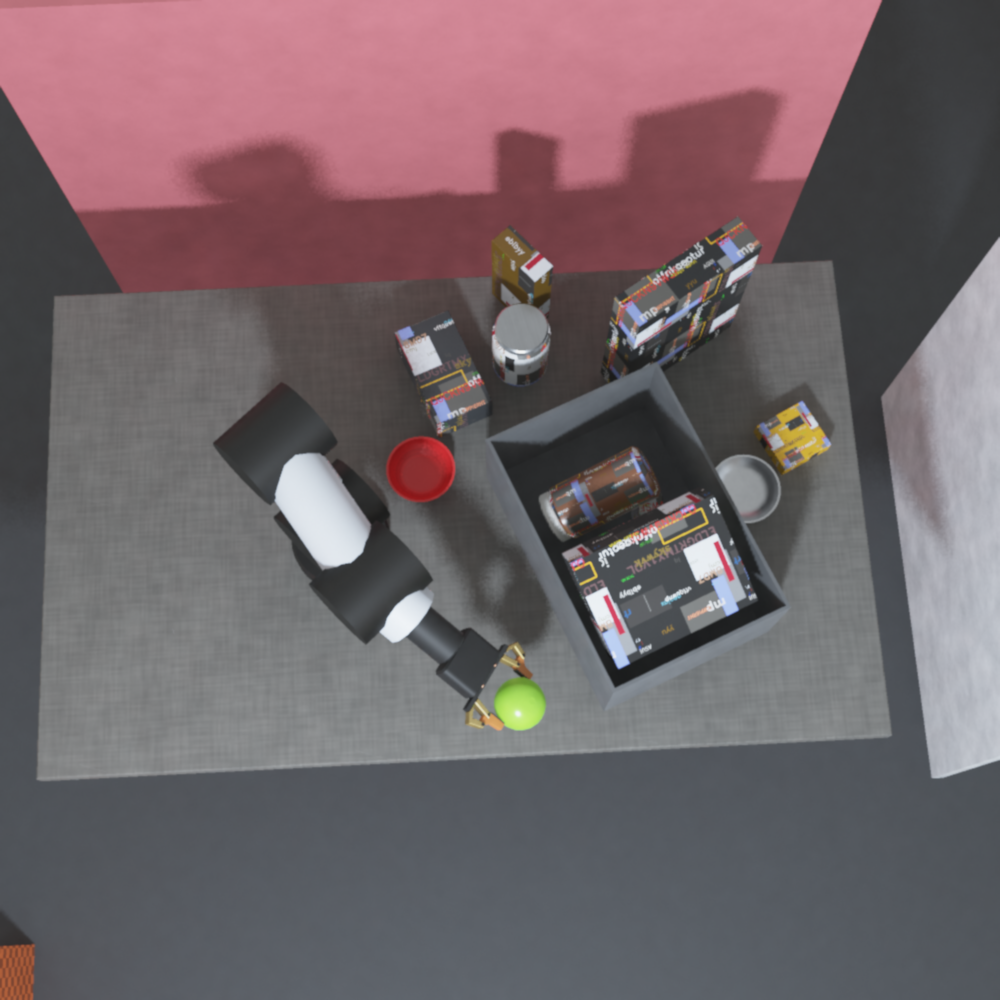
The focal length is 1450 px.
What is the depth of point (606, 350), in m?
2.07
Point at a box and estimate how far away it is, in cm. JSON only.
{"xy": [520, 272], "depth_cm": 202.1}
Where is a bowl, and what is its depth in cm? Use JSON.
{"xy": [420, 469], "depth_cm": 211.2}
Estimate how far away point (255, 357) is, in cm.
216.4
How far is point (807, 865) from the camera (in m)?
2.61
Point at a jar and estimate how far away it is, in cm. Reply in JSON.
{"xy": [599, 494], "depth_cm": 195.2}
